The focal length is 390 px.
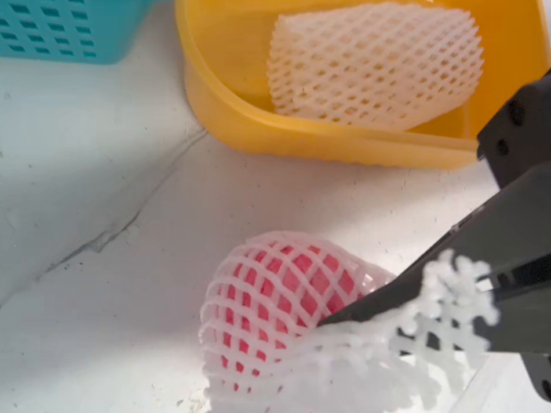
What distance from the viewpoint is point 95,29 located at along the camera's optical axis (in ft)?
0.615

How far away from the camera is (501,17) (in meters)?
0.296

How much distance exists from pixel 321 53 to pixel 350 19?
0.091 feet

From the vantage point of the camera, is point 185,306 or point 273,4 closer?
point 185,306

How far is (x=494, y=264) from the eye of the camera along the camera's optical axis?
4.14 inches

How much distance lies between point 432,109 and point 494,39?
0.094 metres

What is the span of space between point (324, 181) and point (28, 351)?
18.8 cm

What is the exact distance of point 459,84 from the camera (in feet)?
0.855

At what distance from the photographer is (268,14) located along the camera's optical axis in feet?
0.907

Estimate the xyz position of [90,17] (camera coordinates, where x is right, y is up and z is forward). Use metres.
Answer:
(-0.077, 0.073, 0.176)

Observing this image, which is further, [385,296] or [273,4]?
[273,4]

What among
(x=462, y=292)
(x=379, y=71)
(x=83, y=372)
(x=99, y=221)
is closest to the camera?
(x=462, y=292)

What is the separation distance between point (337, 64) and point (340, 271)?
13.0 centimetres

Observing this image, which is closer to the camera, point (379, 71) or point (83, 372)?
point (83, 372)

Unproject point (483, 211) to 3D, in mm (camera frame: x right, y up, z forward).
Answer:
(59, -2, 108)

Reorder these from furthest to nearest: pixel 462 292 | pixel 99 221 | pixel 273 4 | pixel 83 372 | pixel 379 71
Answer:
pixel 273 4, pixel 379 71, pixel 99 221, pixel 83 372, pixel 462 292

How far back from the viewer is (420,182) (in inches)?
11.40

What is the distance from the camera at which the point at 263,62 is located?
26.6cm

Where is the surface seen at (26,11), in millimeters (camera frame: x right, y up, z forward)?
(-99, 72, 169)

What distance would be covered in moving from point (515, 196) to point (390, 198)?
173 millimetres

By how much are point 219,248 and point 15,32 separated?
13.3 cm

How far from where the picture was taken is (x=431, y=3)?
1.070 ft

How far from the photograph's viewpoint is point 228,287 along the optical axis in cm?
14.4
